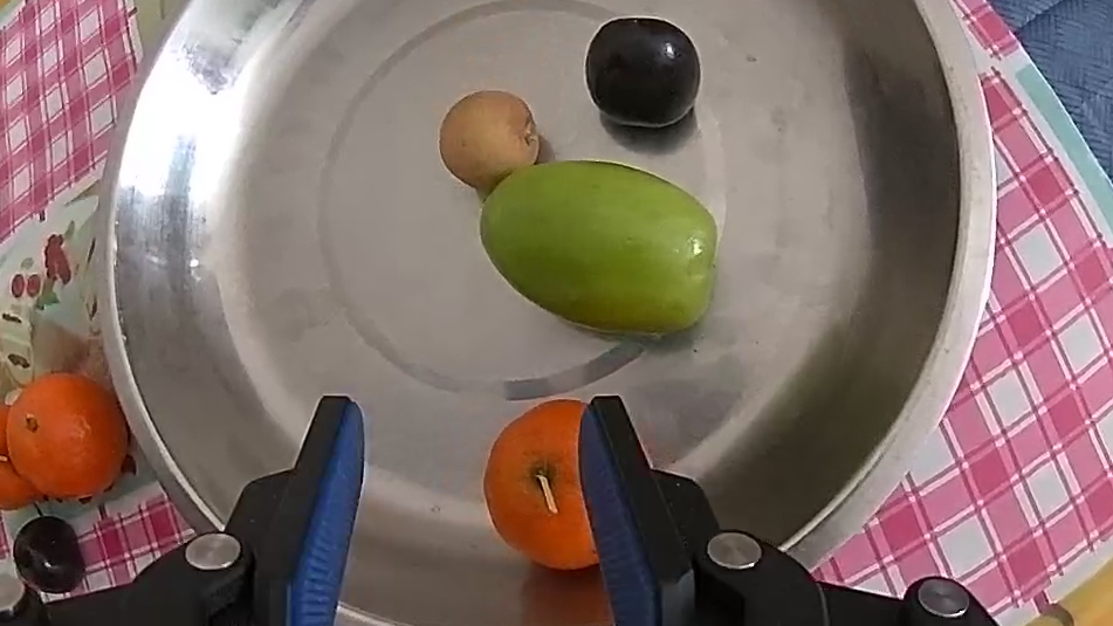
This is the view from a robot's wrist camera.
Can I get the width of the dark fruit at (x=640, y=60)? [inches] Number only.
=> 1.1
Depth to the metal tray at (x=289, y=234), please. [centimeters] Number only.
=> 20.5
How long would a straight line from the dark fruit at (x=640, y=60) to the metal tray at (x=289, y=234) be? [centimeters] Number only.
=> 11.0
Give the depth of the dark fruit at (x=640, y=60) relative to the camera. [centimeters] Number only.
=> 15.9
